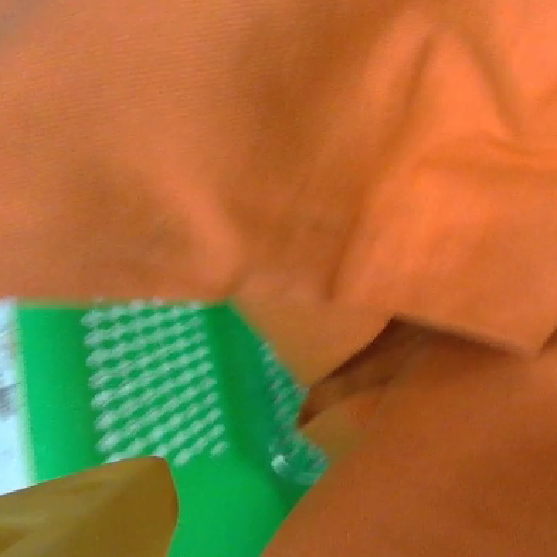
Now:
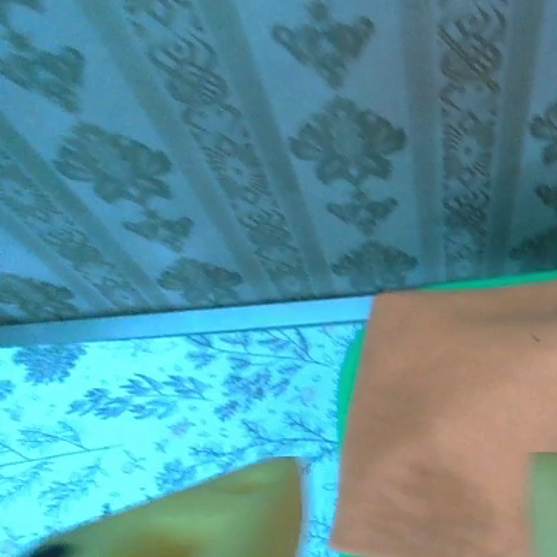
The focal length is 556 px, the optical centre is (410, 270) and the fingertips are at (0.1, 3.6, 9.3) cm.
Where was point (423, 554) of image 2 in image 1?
[56, 287]
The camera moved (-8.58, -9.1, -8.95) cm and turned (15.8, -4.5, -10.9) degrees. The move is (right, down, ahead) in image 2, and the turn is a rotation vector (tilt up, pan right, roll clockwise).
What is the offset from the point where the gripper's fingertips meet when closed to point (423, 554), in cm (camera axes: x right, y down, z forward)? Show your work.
In image 1: (56, 287)
Lens distortion: small
Without the rotation = (56, 287) rotated by (-15.8, 4.5, 10.9) degrees = (94, 376)
Parallax in x = 94 − 423 = -329 px
Pixels from centre = 94 − 410 = -316 px
Depth = (focal length × move right − pixels from centre × move ahead) ÷ parallax = (556 × (-8.58) − (-316) × (-8.95)) ÷ (-329) = (-4770.48 − 2828.2) ÷ (-329) = -7598.68 ÷ (-329) = 23.1 cm
Right of the camera = (x − centre x) × depth ÷ focal length = (423 − 410) × 23.1 ÷ 556 = 0.5 cm
Down from the camera = (y − centre y) × depth ÷ focal length = (554 − 270) × 23.1 ÷ 556 = 11.8 cm
Offset = (right, down, depth) − fingertips = (0.5, 11.8, 23.1) − (0.1, 3.6, 9.3) = (0.4, 8.2, 13.8) cm
Would the fingertips close on that exact spot? no
